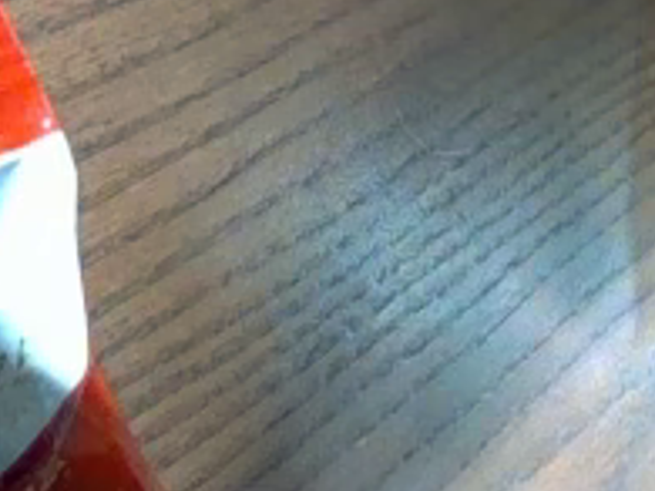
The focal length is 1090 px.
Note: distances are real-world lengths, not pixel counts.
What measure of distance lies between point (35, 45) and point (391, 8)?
0.176ft

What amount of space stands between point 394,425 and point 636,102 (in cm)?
7.8

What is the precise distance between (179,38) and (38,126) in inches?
1.21

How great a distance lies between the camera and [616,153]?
7.47 inches

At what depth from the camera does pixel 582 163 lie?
0.593 feet

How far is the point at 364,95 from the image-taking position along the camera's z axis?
13.1 centimetres

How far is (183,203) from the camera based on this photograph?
0.109 metres

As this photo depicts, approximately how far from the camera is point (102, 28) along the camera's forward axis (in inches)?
3.80

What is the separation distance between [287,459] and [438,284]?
0.114ft

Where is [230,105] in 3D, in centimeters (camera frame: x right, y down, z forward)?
(-1.0, -1.4, 11.2)

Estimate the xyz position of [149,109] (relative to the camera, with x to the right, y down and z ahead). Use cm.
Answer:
(-1.7, -1.3, 10.3)

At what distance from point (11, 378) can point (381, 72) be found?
67 mm

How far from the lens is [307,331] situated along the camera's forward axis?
0.129 metres

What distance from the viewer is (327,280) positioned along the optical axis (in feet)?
0.430

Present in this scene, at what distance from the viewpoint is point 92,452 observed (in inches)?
3.55

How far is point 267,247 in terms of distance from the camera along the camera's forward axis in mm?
121

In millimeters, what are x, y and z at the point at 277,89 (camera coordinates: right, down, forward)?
(-6, -17, 118)

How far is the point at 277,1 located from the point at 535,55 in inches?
2.28
